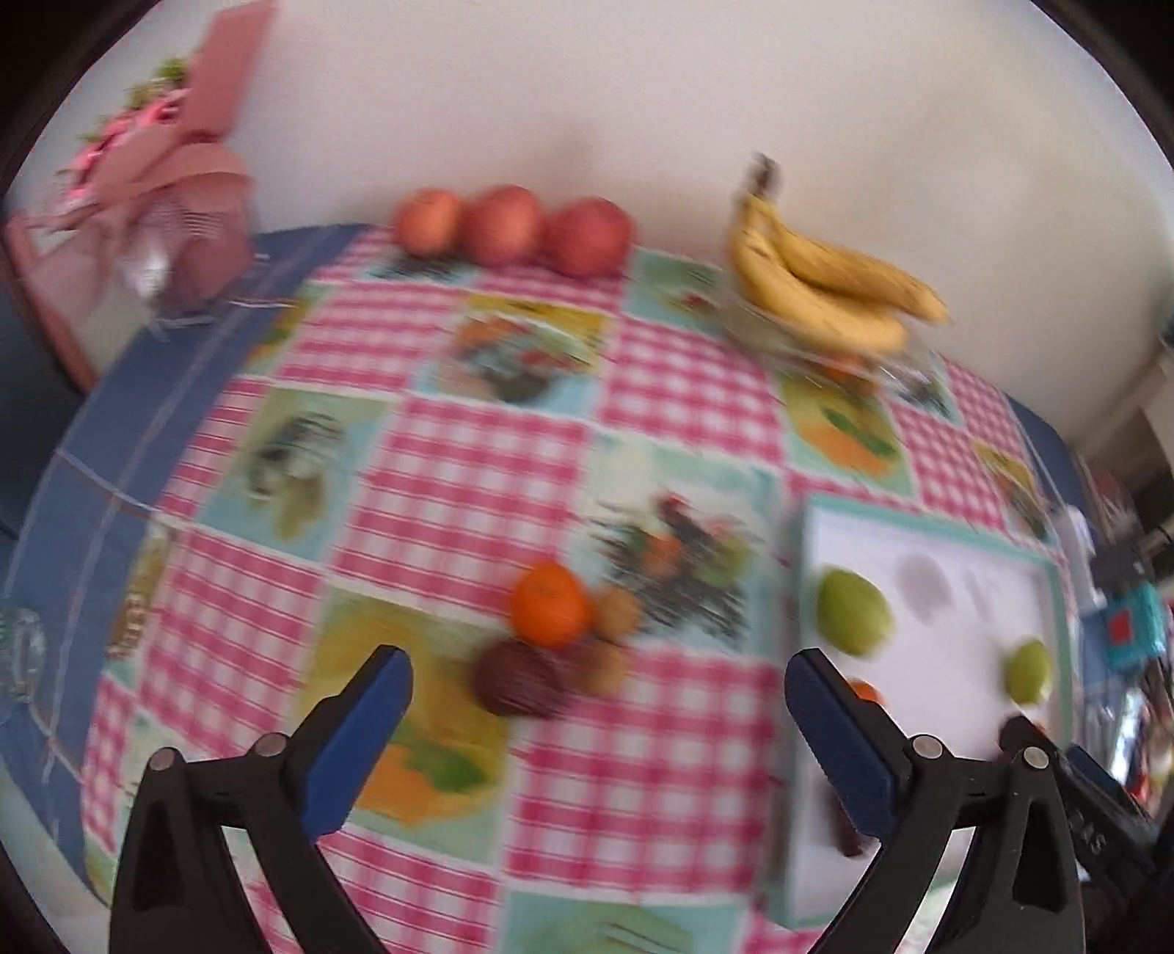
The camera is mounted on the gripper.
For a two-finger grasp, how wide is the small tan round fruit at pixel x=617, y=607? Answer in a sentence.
The span of the small tan round fruit at pixel x=617, y=607 from edge to edge is 2.2 cm.
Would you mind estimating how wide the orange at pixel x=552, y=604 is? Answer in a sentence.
The width across the orange at pixel x=552, y=604 works out to 3.5 cm.
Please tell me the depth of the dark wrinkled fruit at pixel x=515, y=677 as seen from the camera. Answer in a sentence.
From the viewpoint of this photo, the dark wrinkled fruit at pixel x=515, y=677 is 17.3 cm away.
